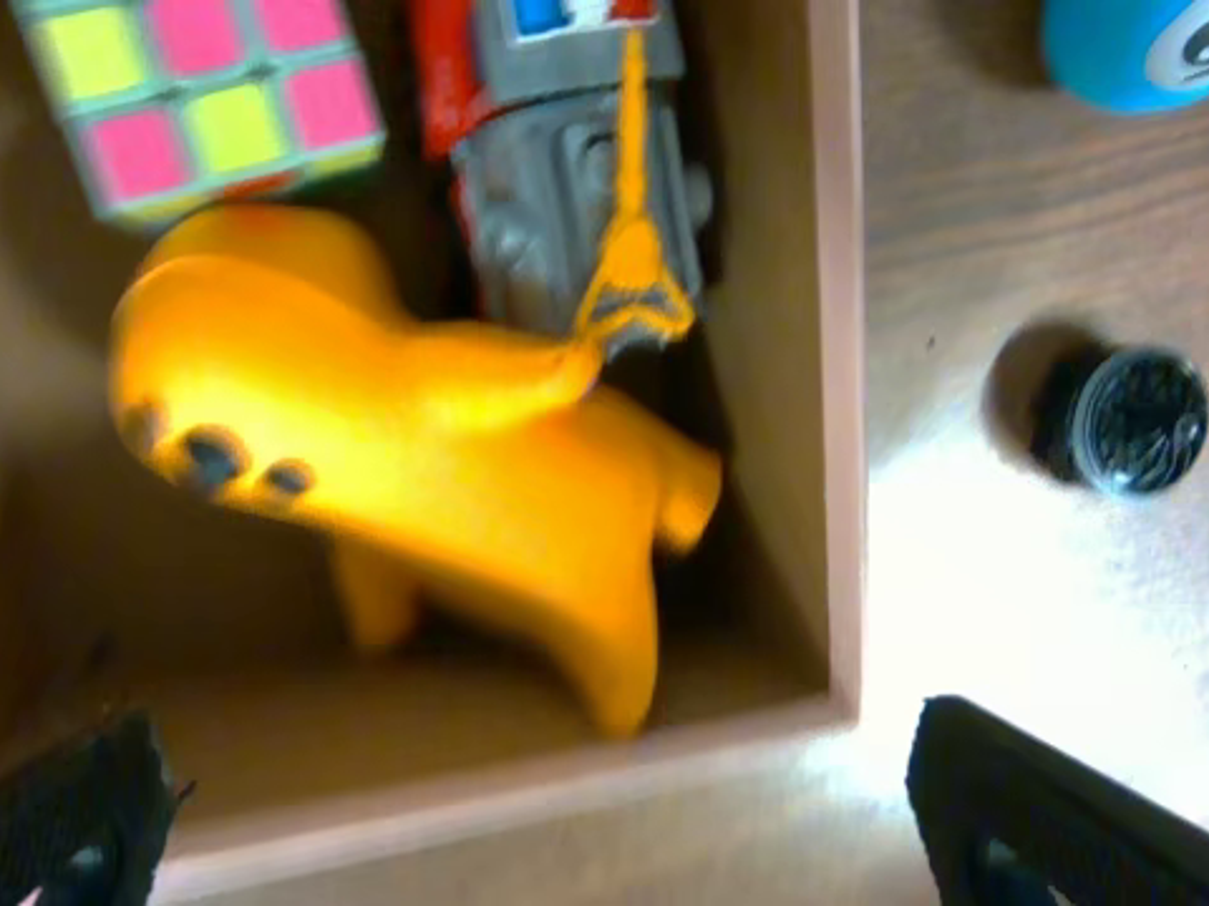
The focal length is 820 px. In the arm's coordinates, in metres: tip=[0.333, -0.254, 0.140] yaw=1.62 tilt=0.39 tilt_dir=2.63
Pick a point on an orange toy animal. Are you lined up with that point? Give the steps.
Orange toy animal: pixel (431, 439)
Where the gripper would land: (464, 559)
Error right in the picture ~ -0.008 m
Error up in the picture ~ 0.026 m
Picture right, in the arm's axes = (cos(yaw), sin(yaw)) = (cos(1.62), sin(1.62)) = (-0.049, 0.999)
Picture up, in the arm's axes = (-sin(yaw), cos(yaw)) = (-0.999, -0.049)
Move = error right * picture right + error up * picture up = -0.008 * (-0.049, 0.999) + 0.026 * (-0.999, -0.049) = (-0.026, -0.009) m
Target = tip + move = (0.333, -0.254) + (-0.026, -0.009) = (0.307, -0.263) m
Length of the move = sqrt((-0.026)**2 + (-0.009)**2) = 0.028 m
Lined up (within 0.02 m)? 0.028 >= 0.02, so no
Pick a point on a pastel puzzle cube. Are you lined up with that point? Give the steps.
Pastel puzzle cube: pixel (212, 101)
Where the gripper would land: (464, 559)
Error right in the picture ~ -0.049 m
Error up in the picture ~ 0.094 m
Picture right, in the arm's axes = (cos(yaw), sin(yaw)) = (cos(1.62), sin(1.62)) = (-0.049, 0.999)
Picture up, in the arm's axes = (-sin(yaw), cos(yaw)) = (-0.999, -0.049)
Move = error right * picture right + error up * picture up = -0.049 * (-0.049, 0.999) + 0.094 * (-0.999, -0.049) = (-0.092, -0.054) m
Target = tip + move = (0.333, -0.254) + (-0.092, -0.054) = (0.241, -0.308) m
Length of the move = sqrt((-0.092)**2 + (-0.054)**2) = 0.107 m
Lined up (within 0.02 m)? 0.107 >= 0.02, so no
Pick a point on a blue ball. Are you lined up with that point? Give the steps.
Blue ball: pixel (1142, 54)
Where the gripper would land: (464, 559)
Error right in the picture ~ 0.188 m
Error up in the picture ~ 0.128 m
Picture right, in the arm's axes = (cos(yaw), sin(yaw)) = (cos(1.62), sin(1.62)) = (-0.049, 0.999)
Picture up, in the arm's axes = (-sin(yaw), cos(yaw)) = (-0.999, -0.049)
Move = error right * picture right + error up * picture up = 0.188 * (-0.049, 0.999) + 0.128 * (-0.999, -0.049) = (-0.137, 0.182) m
Target = tip + move = (0.333, -0.254) + (-0.137, 0.182) = (0.196, -0.072) m
Length of the move = sqrt((-0.137)**2 + 0.182**2) = 0.228 m
Lined up (within 0.02 m)? 0.228 >= 0.02, so no
